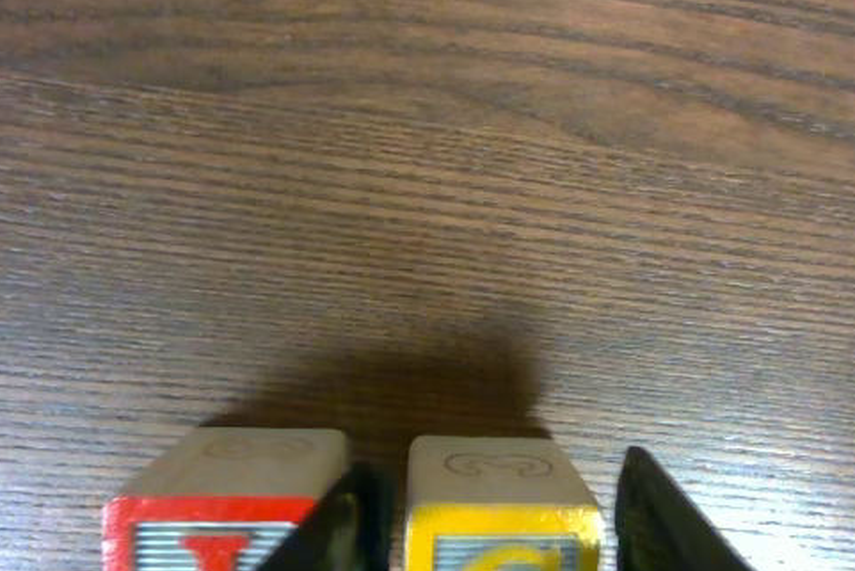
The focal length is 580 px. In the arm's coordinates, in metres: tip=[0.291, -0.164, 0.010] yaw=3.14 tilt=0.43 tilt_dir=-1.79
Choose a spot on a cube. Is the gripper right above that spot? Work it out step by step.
Cube: at (505, 518)
Where the gripper would land: (478, 491)
Error right in the picture: about 0.002 m
Error up in the picture: about 0.002 m
Picture right, in the arm's axes = (cos(yaw), sin(yaw)) = (cos(3.14), sin(3.14)) = (-1.000, 0.002)
Picture up, in the arm's axes = (-sin(yaw), cos(yaw)) = (-0.002, -1.000)
Move = error right * picture right + error up * picture up = 0.002 * (-1.000, 0.002) + 0.002 * (-0.002, -1.000) = (-0.002, -0.002) m
Target = tip + move = (0.291, -0.164) + (-0.002, -0.002) = (0.289, -0.166) m
Distance to move = sqrt((-0.002)^2 + (-0.002)^2) = 0.003 m
Lined up (within 0.02 m)? 0.003 < 0.02, so yes
